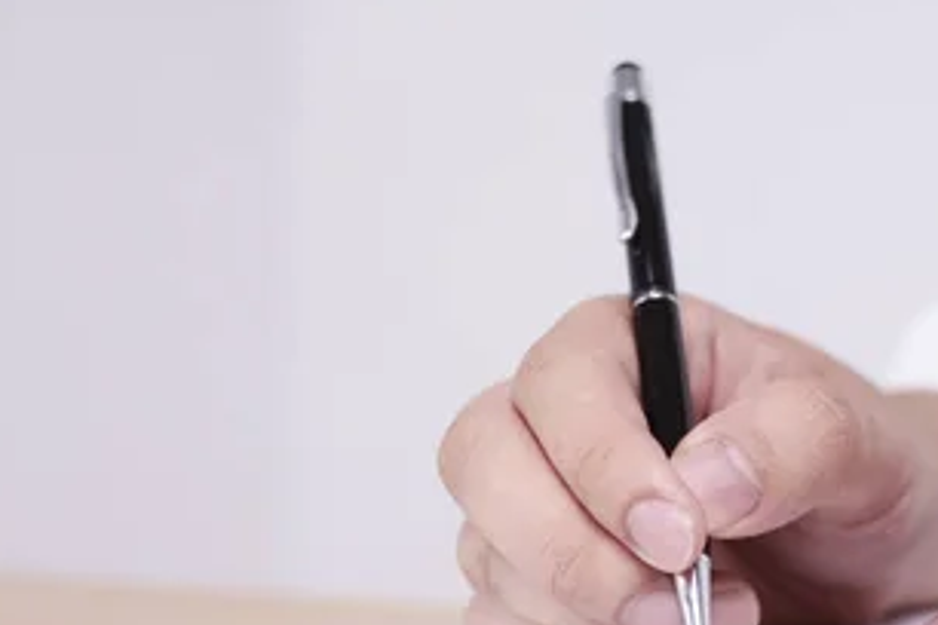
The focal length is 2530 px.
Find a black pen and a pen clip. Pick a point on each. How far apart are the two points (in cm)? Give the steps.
Black pen: at (657, 310), depth ~ 53.5 cm
Pen clip: at (617, 145), depth ~ 55.3 cm
Difference across the image ~ 3.9 cm
Depth difference = 55.3 - 53.5 = 1.8 cm
Total distance = sqrt(difference across the image**2 + depth difference**2) = sqrt(3.9**2 + 1.8**2) = 4.3 cm
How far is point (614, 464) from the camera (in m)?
0.503
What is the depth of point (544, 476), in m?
0.530
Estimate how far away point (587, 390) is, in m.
0.525
